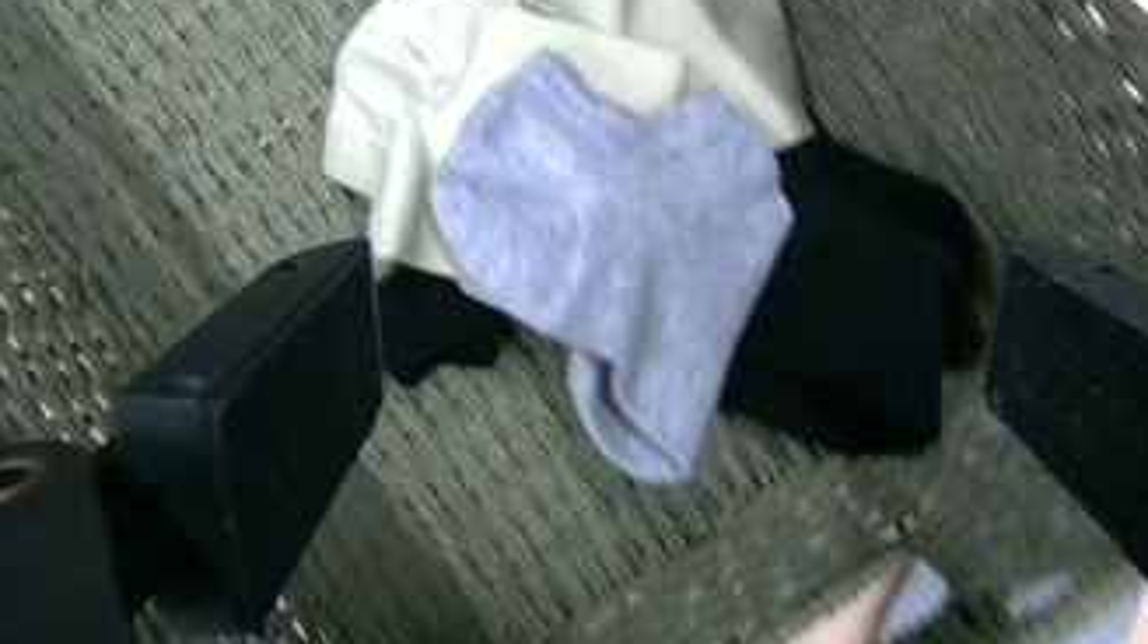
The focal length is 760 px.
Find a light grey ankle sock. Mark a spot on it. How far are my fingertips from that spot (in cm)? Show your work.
Where the fingertips would meet: at (678, 275), depth ≈ 11.2 cm
Light grey ankle sock: at (610, 211), depth ≈ 19.7 cm
Ahead = object depth - fingertip depth = 19.7 - 11.2 = 8.5 cm
Right of the fingertips ≈ -1.1 cm
Down from the fingertips ≈ -1.1 cm
Distance = √(ahead² + right² + down²) = √(8.5² + (-1.1)² + (-1.1)²) = 8.6 cm
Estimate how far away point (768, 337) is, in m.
0.207
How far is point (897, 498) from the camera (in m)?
0.190
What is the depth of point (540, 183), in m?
0.206
